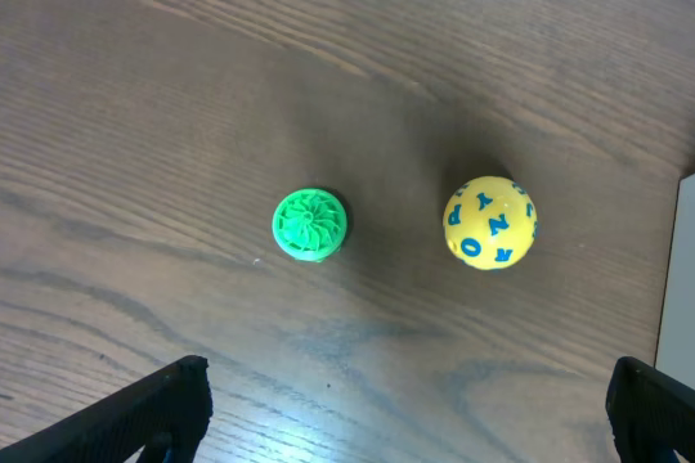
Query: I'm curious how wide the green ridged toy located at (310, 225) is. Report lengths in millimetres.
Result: Width-wise, the green ridged toy located at (310, 225) comes in at 51 mm.
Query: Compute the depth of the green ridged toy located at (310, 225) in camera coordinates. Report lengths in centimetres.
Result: The green ridged toy located at (310, 225) is at a depth of 29.0 cm.
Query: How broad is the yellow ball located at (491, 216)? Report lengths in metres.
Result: The yellow ball located at (491, 216) has a width of 0.062 m.
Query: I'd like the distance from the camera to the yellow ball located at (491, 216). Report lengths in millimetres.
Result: Measured from the camera, the yellow ball located at (491, 216) is 266 mm away.
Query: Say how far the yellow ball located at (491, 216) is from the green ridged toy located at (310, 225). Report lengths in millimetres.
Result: The vector from the yellow ball located at (491, 216) to the green ridged toy located at (310, 225) has a length of 122 mm.
